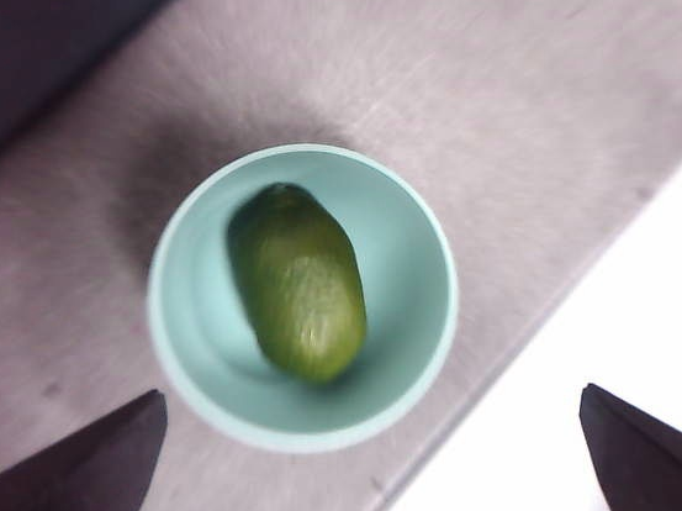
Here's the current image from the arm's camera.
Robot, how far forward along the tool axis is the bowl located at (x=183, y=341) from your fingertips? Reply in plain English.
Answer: Moving straight along its axis, the tool tip reaches the level of the bowl located at (x=183, y=341) after 9.4 cm.
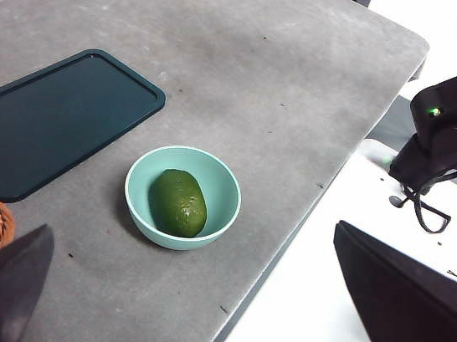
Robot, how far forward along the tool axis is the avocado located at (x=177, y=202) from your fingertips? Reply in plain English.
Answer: Moving straight along its axis, the tool tip reaches the level of the avocado located at (x=177, y=202) after 23.8 cm.
